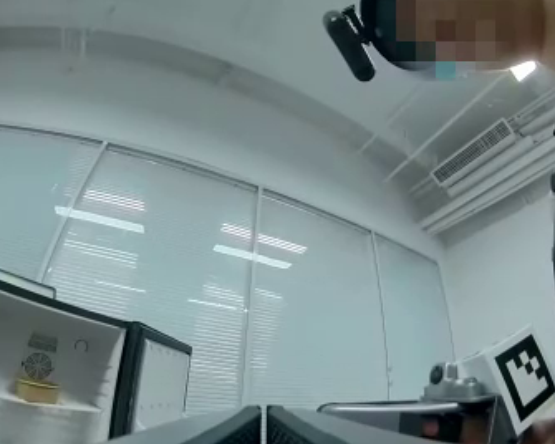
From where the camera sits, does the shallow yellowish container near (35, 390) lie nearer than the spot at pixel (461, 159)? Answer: yes
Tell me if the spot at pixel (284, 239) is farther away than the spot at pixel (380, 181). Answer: no
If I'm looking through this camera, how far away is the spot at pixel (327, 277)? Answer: around 172 cm
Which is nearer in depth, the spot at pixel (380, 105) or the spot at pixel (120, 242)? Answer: the spot at pixel (120, 242)
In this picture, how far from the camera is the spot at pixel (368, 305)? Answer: around 177 cm
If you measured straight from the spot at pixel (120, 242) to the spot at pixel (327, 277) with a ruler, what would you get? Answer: around 133 cm
